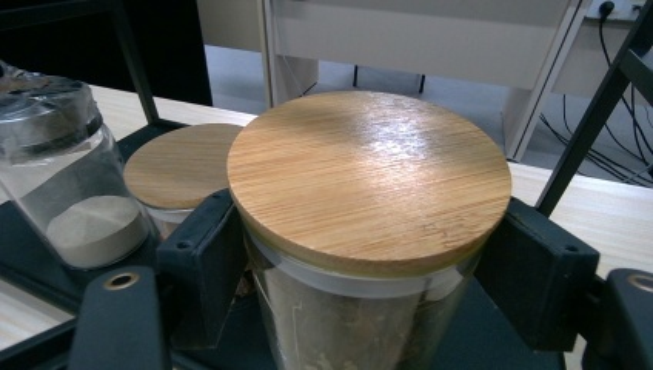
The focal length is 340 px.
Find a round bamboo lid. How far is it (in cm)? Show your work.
Pixel: (368, 174)
Endpoints: (230, 184), (510, 184)
Apparent span = 510 - 230 = 280 px
True span ≈ 5.4 cm
Depth = focal length · true span / apparent span = 340 · 5.4 / 280 = 6.6 cm
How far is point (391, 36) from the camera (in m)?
1.390
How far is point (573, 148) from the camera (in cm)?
21.7
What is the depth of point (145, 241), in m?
0.236
